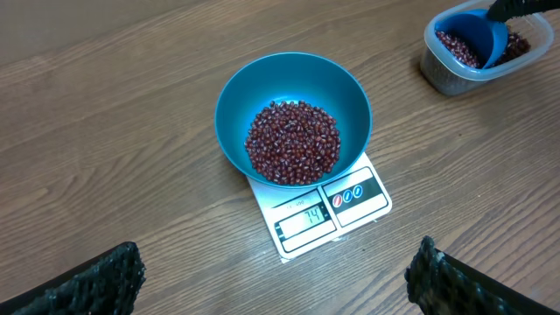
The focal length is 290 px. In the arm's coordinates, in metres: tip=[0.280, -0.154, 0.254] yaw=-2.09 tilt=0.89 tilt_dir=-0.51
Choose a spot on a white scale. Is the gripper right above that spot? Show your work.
White scale: pixel (311, 214)
Spot straight below the gripper: (280, 281)
Offset right in the image: about 0.037 m
Offset up in the image: about 0.074 m
Image right, in the arm's axes = (cos(yaw), sin(yaw)) = (cos(-2.09), sin(-2.09)) = (-0.496, -0.868)
Image up, in the arm's axes = (-sin(yaw), cos(yaw)) = (0.868, -0.496)
Move = offset right * image right + offset up * image up = 0.037 * (-0.496, -0.868) + 0.074 * (0.868, -0.496) = (0.046, -0.069) m
Target = tip + move = (0.280, -0.154) + (0.046, -0.069) = (0.326, -0.223) m
Distance to move = sqrt(0.046^2 + (-0.069)^2) = 0.083 m
Lined up (within 0.02 m)? 0.083 >= 0.02, so no
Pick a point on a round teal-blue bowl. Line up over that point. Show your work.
Round teal-blue bowl: pixel (289, 77)
Spot straight below the gripper: (280, 281)
Offset right in the image: about 0.009 m
Offset up in the image: about 0.236 m
Image right, in the arm's axes = (cos(yaw), sin(yaw)) = (cos(-2.09), sin(-2.09)) = (-0.496, -0.868)
Image up, in the arm's axes = (-sin(yaw), cos(yaw)) = (0.868, -0.496)
Move = offset right * image right + offset up * image up = 0.009 * (-0.496, -0.868) + 0.236 * (0.868, -0.496) = (0.200, -0.125) m
Target = tip + move = (0.280, -0.154) + (0.200, -0.125) = (0.480, -0.279) m
Distance to move = sqrt(0.200^2 + (-0.125)^2) = 0.236 m
Lined up already (within 0.02 m)? 0.236 >= 0.02, so no
